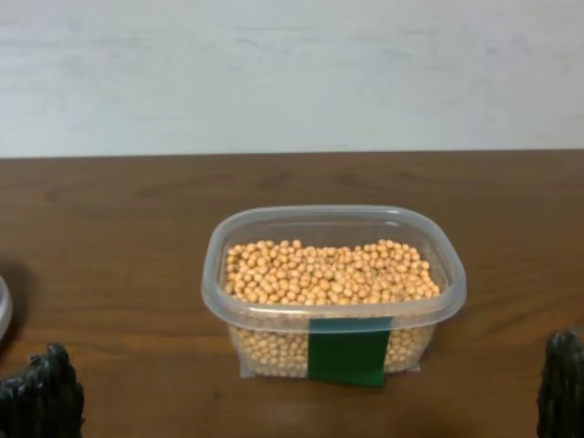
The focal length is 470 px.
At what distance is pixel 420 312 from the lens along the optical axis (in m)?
0.249

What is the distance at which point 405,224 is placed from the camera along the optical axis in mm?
335

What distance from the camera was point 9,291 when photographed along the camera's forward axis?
14.90 inches

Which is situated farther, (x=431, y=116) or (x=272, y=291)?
(x=431, y=116)

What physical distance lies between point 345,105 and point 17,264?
1.334 ft

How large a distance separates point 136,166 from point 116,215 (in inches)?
4.67

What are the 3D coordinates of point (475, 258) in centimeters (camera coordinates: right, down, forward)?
(16.6, 3.5, 41.4)

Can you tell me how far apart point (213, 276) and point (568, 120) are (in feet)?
1.858

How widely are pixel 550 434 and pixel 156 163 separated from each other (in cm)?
56.2

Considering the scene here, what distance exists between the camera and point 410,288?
29.3cm

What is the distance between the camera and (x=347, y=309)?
0.249 m

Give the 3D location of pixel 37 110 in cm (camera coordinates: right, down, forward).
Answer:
(-31.4, -13.4, 57.9)

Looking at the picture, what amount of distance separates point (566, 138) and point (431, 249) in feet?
1.464

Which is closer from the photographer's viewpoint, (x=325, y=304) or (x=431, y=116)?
(x=325, y=304)

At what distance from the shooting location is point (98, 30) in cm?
53.8

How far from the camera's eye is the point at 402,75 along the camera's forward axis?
58.0 cm

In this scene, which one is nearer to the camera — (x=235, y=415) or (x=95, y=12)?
(x=235, y=415)

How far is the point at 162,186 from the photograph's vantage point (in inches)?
21.09

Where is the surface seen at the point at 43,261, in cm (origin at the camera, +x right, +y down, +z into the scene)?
(-22.0, 3.7, 41.3)

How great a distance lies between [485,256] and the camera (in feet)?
1.365

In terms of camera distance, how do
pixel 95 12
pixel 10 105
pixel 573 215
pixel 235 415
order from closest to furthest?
pixel 235 415
pixel 573 215
pixel 95 12
pixel 10 105

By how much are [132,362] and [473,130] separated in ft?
1.686

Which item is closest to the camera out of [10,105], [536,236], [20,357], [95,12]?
[20,357]
